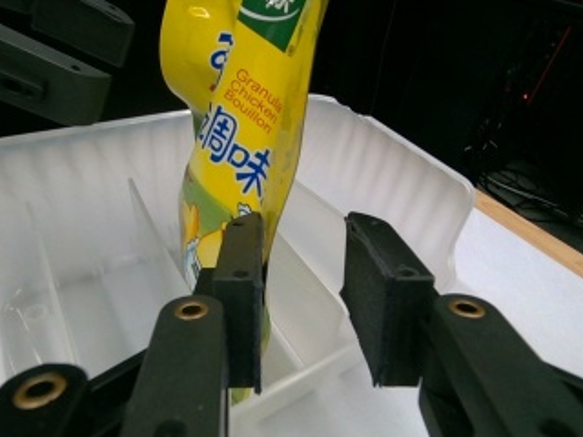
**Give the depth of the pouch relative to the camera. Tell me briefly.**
13.6 cm, roughly.

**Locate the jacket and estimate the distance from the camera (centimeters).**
No jacket in view, so I can't say.

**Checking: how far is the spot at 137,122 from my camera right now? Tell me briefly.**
20.8 cm.

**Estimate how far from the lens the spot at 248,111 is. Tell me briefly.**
Its depth is about 13.2 cm.

